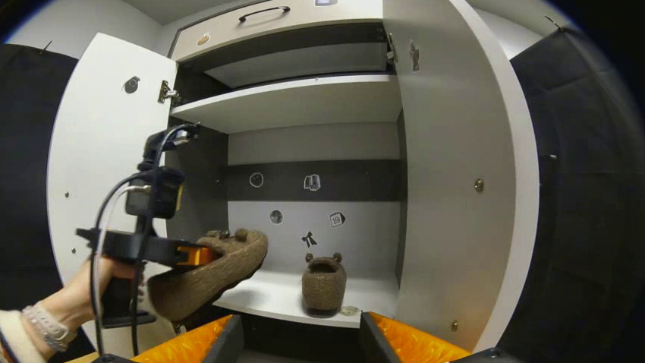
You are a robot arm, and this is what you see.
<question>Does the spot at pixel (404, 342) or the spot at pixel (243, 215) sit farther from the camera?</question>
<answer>Looks like the spot at pixel (243, 215).</answer>
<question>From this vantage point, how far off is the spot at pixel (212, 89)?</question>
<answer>The spot at pixel (212, 89) sits about 61.4 cm away.</answer>
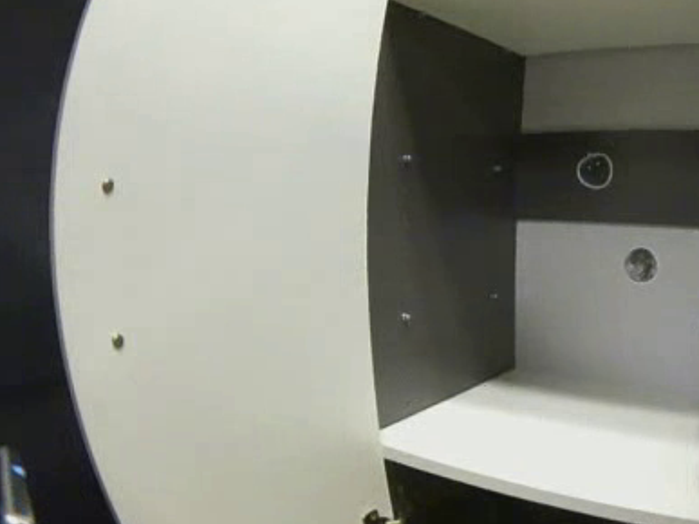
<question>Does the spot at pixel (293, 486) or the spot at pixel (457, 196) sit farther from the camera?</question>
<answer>Looks like the spot at pixel (457, 196).</answer>
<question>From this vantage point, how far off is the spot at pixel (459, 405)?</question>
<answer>The spot at pixel (459, 405) sits about 58.2 cm away.</answer>
